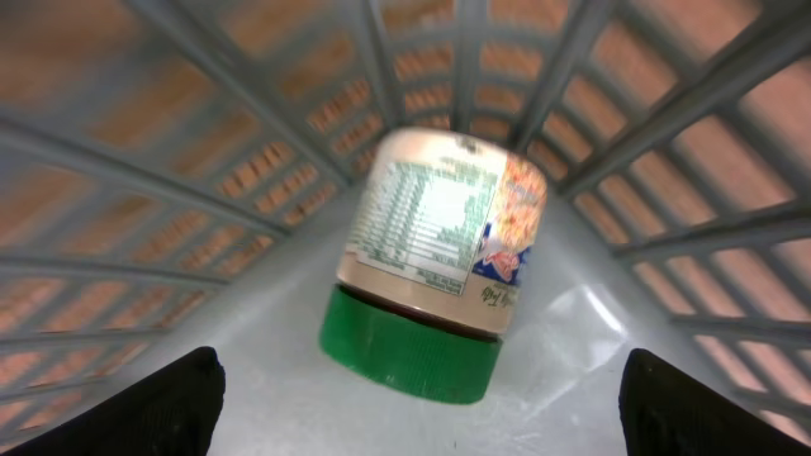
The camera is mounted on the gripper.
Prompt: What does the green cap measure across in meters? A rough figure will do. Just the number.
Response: 0.02

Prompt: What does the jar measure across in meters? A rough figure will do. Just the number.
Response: 0.06

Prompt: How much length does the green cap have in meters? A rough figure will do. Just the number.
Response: 0.06

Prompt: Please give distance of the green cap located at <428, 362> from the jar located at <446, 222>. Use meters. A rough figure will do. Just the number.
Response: 0.04

